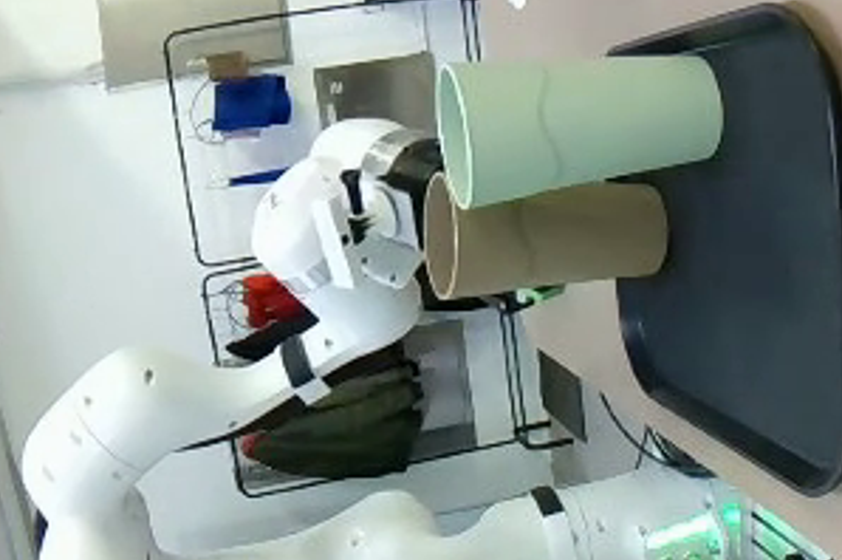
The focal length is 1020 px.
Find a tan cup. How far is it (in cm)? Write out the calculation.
Location: (589, 233)
Edges: (425, 237), (665, 237)
Size in pixels = 665 - 425 = 240 px
Real size ≈ 16.8 cm
Distance = focal length × real size / size in pixels = 1020 × 16.8 / 240 = 71.4 cm
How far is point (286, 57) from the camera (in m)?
4.032
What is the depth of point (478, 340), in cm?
458.7
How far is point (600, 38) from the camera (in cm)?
76.5
